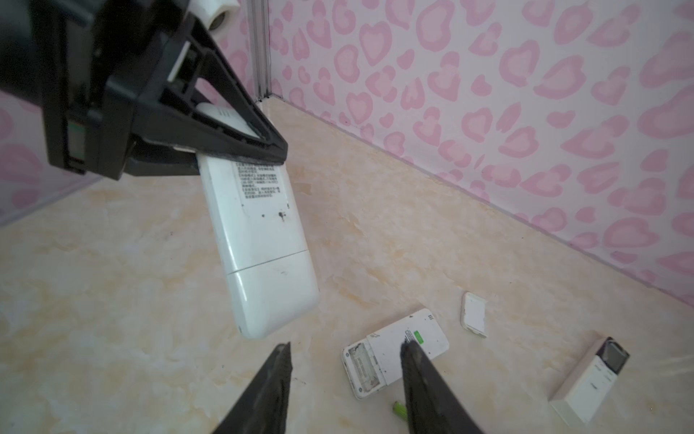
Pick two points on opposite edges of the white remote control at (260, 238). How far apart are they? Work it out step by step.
True span ≈ 5.0 cm
Edge pixels: (219, 248), (302, 229)
Apparent span = √((302 - 219)² + (248 - 229)²) = 85 px
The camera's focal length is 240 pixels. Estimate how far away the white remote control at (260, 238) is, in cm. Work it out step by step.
Depth = focal length × true span / apparent span = 240 × 5.0 / 85 = 14.1 cm
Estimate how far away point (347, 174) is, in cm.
52.0
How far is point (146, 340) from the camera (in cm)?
27.8
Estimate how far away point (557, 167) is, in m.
0.475
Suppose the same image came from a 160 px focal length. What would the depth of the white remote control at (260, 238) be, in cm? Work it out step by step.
Depth = focal length × true span / apparent span = 160 × 5.0 / 85 = 9.4 cm
